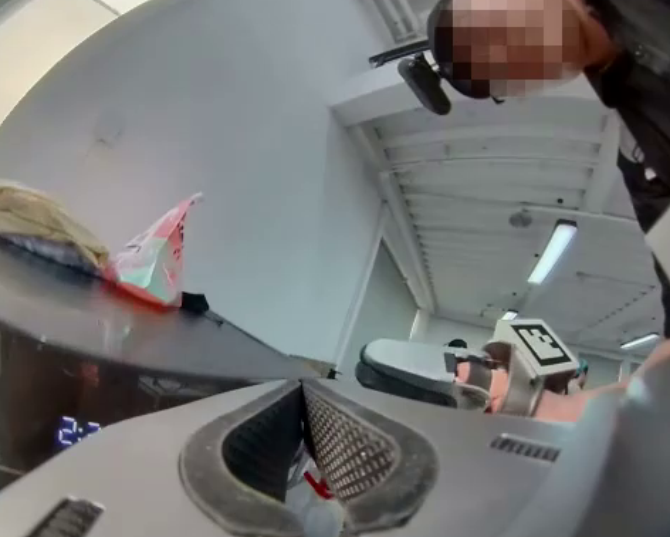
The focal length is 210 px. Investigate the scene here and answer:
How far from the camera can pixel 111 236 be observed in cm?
50.7

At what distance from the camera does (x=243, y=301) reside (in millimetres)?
1007

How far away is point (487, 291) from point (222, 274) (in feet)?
14.811

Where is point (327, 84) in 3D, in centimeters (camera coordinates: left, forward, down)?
(1.4, 137.7, -141.3)

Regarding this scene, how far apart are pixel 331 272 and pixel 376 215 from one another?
0.973 metres

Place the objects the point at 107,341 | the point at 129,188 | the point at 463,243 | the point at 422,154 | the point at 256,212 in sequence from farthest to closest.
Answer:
the point at 463,243, the point at 422,154, the point at 256,212, the point at 129,188, the point at 107,341

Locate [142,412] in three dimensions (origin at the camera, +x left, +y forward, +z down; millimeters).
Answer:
(124, 89, 96)

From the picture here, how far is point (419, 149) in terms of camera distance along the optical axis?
1856mm

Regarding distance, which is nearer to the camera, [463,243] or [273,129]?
[273,129]

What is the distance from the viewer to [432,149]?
5.915 ft

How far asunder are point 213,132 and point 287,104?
1.845 ft

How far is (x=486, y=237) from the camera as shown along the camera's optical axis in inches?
100.90

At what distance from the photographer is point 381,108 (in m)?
1.341

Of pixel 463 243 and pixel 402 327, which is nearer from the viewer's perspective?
pixel 463 243

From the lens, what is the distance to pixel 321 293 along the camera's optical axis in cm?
157.6

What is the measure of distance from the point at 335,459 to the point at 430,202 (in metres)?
2.753

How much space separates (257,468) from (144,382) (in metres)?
0.098

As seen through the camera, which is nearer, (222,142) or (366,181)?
(222,142)

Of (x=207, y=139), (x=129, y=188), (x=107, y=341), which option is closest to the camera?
(x=107, y=341)

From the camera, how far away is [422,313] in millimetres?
4713

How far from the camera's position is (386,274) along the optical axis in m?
3.007

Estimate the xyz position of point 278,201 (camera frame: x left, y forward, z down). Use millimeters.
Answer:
(307, 1145, -383)

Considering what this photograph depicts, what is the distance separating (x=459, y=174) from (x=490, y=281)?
2386mm
